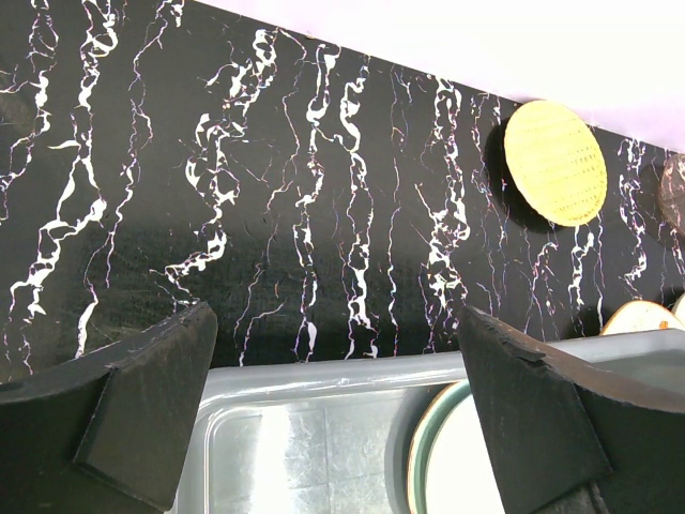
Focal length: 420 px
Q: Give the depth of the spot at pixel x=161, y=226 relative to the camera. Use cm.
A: Around 38.3 cm.
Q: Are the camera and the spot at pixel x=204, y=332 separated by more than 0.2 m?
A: No.
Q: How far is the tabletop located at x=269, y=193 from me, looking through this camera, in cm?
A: Looks like 42.7 cm.
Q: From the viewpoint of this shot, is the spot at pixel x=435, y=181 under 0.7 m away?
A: Yes.
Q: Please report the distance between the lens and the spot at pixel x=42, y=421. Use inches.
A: Looks like 2.4 in.
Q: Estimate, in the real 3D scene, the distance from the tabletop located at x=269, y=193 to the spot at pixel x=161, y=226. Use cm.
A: Looks like 10.9 cm.
